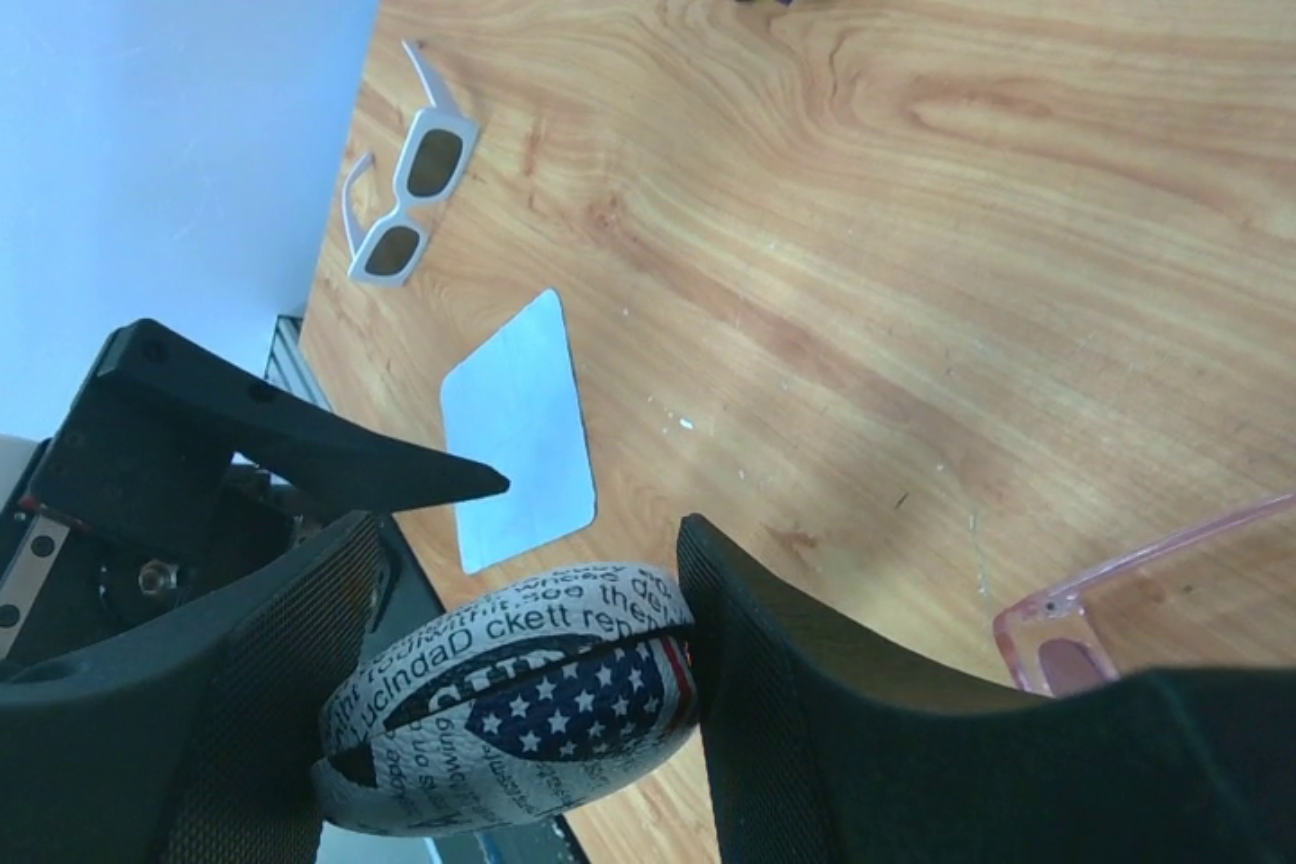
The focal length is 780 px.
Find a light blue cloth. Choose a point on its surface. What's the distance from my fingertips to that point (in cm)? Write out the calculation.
Where the fingertips would meet: pixel (525, 529), depth ~ 14.9 cm
Light blue cloth: pixel (513, 418), depth ~ 45.7 cm
Ahead = object depth - fingertip depth = 45.7 - 14.9 = 30.8 cm
Right of the fingertips ~ -1.9 cm
Down from the fingertips ~ -2.5 cm
Straight-line distance = sqrt(ahead**2 + right**2 + down**2) = sqrt(30.8**2 + (-1.9)**2 + (-2.5)**2) = 31.0 cm
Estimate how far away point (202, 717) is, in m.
0.076
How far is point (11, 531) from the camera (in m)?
0.213
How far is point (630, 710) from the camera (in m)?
0.112
